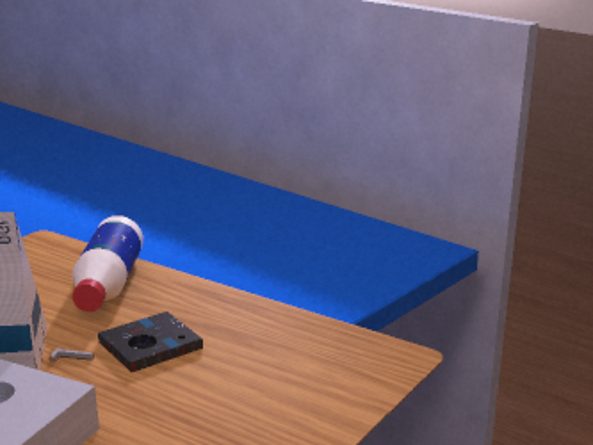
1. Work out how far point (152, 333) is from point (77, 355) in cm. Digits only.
7.2
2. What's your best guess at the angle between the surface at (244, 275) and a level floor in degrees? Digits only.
0
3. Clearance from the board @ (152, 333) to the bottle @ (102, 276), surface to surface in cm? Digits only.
3.5
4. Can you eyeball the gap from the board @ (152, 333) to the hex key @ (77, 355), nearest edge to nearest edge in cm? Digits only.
1.6
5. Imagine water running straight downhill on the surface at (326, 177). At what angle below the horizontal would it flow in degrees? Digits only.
90
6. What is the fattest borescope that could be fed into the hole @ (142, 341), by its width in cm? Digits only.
2.7
